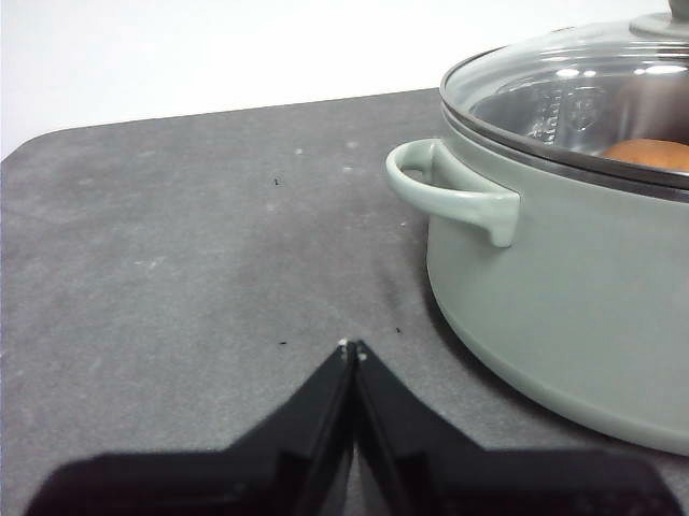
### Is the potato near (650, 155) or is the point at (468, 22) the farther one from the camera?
point at (468, 22)

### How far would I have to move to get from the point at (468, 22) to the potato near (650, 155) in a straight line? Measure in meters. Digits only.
0.550

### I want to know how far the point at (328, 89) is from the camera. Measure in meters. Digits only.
0.755

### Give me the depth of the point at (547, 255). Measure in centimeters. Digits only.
19.4

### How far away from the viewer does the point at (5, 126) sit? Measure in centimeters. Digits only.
70.3

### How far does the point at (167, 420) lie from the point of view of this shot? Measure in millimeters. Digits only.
265

